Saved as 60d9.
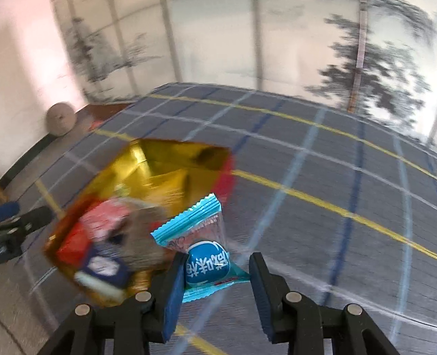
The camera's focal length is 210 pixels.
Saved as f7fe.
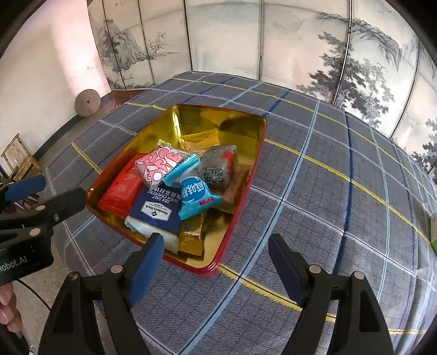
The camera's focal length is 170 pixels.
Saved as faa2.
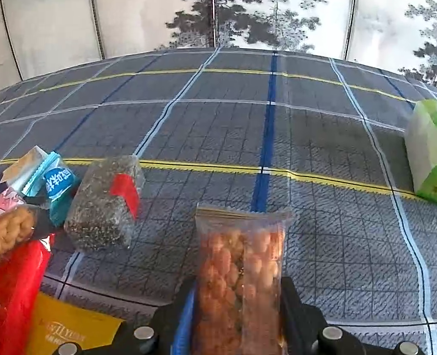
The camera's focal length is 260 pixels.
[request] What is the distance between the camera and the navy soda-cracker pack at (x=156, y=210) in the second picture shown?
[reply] Approx. 0.156 m.
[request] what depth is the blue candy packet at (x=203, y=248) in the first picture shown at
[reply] Approx. 0.103 m.
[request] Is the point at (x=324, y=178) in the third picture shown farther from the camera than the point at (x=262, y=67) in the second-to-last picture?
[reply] No.
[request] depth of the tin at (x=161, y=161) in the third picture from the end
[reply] Approx. 0.341 m.
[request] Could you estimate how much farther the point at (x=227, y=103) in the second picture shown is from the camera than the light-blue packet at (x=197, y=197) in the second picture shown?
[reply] Approx. 0.219 m.
